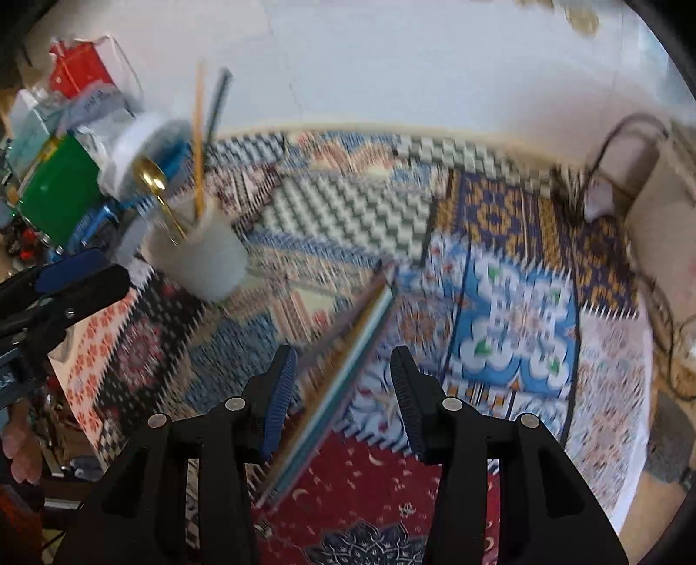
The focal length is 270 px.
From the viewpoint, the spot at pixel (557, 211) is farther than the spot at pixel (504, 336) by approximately 0.050 meters.
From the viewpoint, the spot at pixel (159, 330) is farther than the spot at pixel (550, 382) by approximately 0.103 meters.
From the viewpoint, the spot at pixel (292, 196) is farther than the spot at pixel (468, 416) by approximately 0.262 meters.
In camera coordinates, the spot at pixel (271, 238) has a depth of 0.303 meters.
